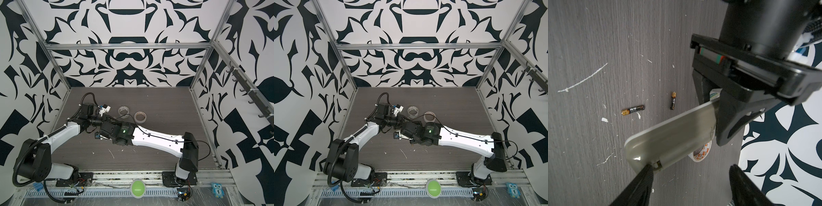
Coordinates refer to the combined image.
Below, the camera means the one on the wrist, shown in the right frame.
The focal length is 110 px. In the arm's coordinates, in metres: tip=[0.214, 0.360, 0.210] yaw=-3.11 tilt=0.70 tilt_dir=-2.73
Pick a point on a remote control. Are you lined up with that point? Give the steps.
Remote control: at (675, 131)
Going straight down, the gripper lands at: (679, 159)
Offset right in the image ≈ -0.003 m
Offset up in the image ≈ 0.026 m
Image right, in the arm's axes = (cos(yaw), sin(yaw)) = (cos(-3.11), sin(-3.11)) = (-1.000, -0.032)
Image up, in the arm's axes = (-sin(yaw), cos(yaw)) = (0.032, -1.000)
Move = offset right × image right + offset up × image up = -0.003 × (-1.000, -0.032) + 0.026 × (0.032, -1.000) = (0.004, -0.026) m
New position = tip + move = (0.214, 0.360) + (0.004, -0.026) = (0.218, 0.334) m
Length of the move = √(0.004² + (-0.026)²) = 0.026 m
Lined up (within 0.02 m)? 0.026 ≥ 0.02, so no
